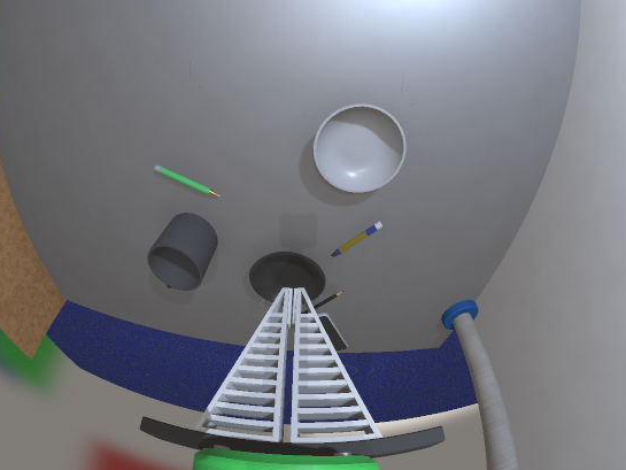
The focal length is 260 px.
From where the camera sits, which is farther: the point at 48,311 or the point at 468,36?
the point at 48,311

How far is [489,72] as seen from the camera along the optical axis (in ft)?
0.752

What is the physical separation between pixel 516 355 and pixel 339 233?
19.83 inches

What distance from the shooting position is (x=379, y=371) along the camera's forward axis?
2.160 meters

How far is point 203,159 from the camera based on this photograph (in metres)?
0.310

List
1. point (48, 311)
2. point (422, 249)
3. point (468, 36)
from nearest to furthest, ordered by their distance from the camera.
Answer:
point (468, 36) < point (422, 249) < point (48, 311)

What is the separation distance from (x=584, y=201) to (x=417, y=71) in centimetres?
39.3

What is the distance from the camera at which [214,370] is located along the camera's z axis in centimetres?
221.2

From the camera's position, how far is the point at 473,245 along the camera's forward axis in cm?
39.6

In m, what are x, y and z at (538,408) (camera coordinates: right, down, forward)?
(0.454, 0.366, 0.298)

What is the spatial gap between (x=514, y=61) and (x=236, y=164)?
16.00 inches

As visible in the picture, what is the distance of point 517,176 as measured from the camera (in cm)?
31.4

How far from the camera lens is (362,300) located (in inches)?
18.63

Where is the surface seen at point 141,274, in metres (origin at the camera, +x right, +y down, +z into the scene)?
(-0.349, 0.084, 0.446)

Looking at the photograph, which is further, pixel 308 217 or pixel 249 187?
pixel 308 217

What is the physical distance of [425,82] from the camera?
0.814 feet

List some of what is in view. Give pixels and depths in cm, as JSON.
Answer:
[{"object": "pencil", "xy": [357, 239], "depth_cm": 37.4}, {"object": "bowl", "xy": [360, 147], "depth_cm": 29.8}, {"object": "pen", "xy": [185, 180], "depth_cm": 31.8}, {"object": "mug", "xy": [190, 241], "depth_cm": 32.0}]

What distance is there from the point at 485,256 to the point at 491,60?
0.343m
